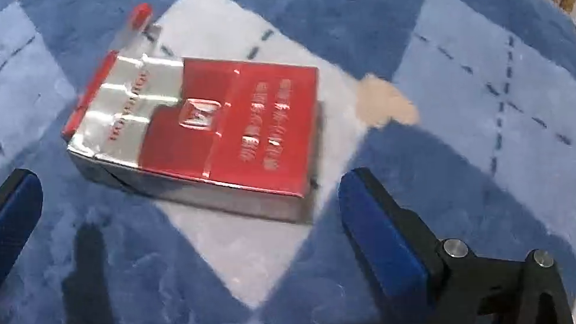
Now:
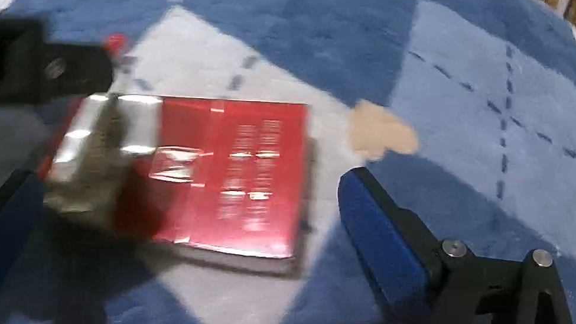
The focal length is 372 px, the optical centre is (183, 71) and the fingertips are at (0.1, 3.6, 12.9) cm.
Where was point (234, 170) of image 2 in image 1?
[252, 119]
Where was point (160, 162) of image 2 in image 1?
[184, 111]
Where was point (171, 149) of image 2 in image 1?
[194, 101]
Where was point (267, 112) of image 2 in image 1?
[283, 73]
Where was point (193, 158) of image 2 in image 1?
[214, 109]
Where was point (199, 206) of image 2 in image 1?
[219, 150]
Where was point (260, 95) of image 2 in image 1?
[276, 61]
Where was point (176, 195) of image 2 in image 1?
[197, 142]
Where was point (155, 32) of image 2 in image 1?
[178, 5]
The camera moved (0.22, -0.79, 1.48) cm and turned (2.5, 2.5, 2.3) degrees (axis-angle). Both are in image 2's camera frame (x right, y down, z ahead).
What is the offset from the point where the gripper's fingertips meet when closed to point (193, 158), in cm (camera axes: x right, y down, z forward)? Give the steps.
In image 1: (214, 109)
Lens distortion: too large to triangulate
Depth by eye ≈ 13.1 cm
Right of the camera = (x - centre x) × depth / focal length = (193 - 183) × 13.1 / 372 = 0.4 cm
Down from the camera = (y - centre y) × depth / focal length = (158 - 71) × 13.1 / 372 = 3.1 cm
From the fingertips = (right, down, depth) - fingertips = (0.4, 3.1, 13.1) - (0.1, 3.6, 12.9) = (0.3, -0.5, 0.2) cm
Would the fingertips close on that exact spot? yes
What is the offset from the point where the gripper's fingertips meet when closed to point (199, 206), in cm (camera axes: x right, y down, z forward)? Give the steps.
In image 1: (219, 150)
Lens distortion: too large to triangulate
Depth by eye ≈ 11.7 cm
Right of the camera ≈ 0.5 cm
Down from the camera ≈ 4.5 cm
From the fingertips = (right, down, depth) - fingertips = (0.5, 4.5, 11.7) - (0.1, 3.6, 12.9) = (0.4, 0.9, -1.2) cm
Would the fingertips close on that exact spot? yes
